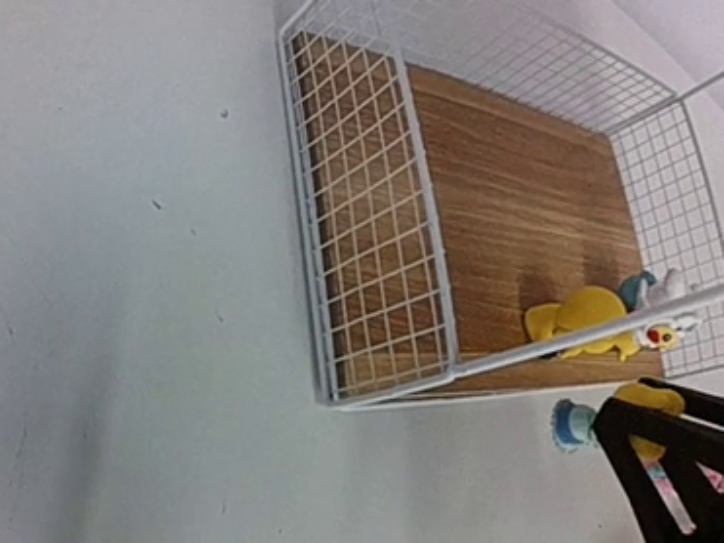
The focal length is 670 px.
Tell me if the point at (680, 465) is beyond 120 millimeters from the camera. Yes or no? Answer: Yes
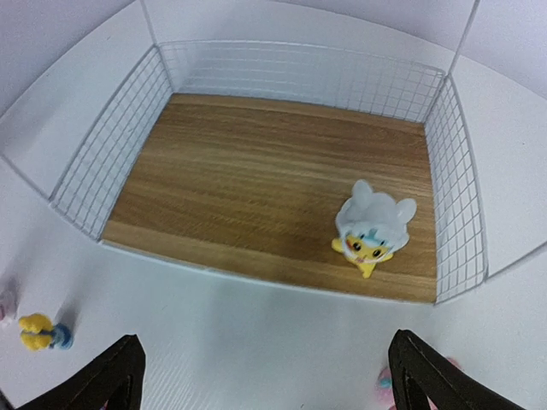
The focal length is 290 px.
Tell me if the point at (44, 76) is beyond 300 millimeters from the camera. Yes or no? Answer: Yes
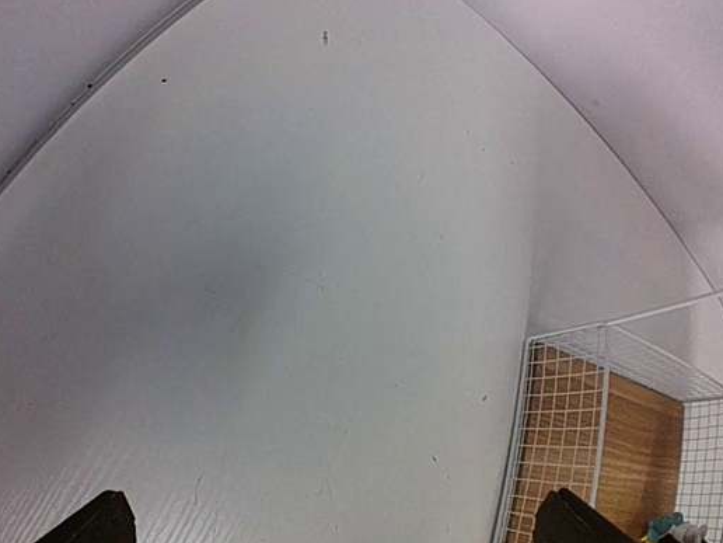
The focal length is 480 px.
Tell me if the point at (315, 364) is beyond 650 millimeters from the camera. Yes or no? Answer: No
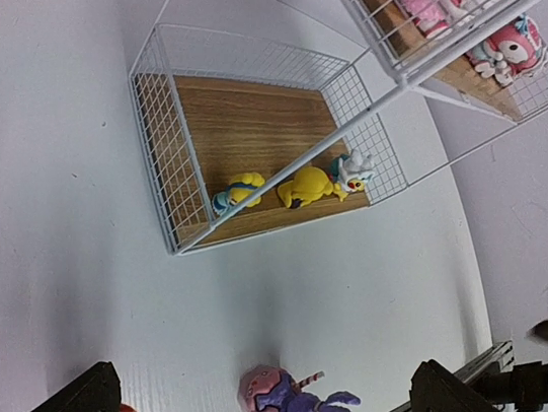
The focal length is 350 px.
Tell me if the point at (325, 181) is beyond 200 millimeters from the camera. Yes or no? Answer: Yes
